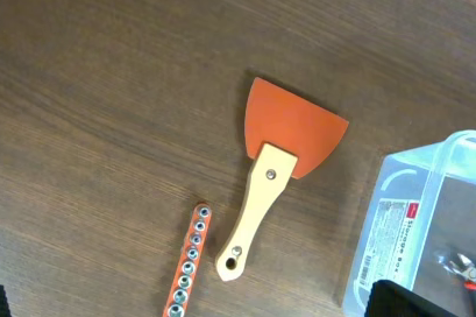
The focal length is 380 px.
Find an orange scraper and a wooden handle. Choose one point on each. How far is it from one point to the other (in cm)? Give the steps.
Orange scraper: pixel (295, 132), depth ≈ 35.1 cm
Wooden handle: pixel (274, 166), depth ≈ 34.6 cm
Gap in the image plane ≈ 3.7 cm
Depth gap = 35.1 − 34.6 = 0.5 cm
Straight-line distance = √(gap in the image plane² + depth gap²) = √(3.7² + 0.5²) = 3.7 cm
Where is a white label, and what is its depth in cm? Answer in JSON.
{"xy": [390, 247], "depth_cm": 30.2}
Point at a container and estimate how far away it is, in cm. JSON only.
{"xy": [467, 196], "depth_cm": 37.4}
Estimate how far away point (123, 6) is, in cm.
35.8
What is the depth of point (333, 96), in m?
0.369
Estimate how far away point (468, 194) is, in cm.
37.4
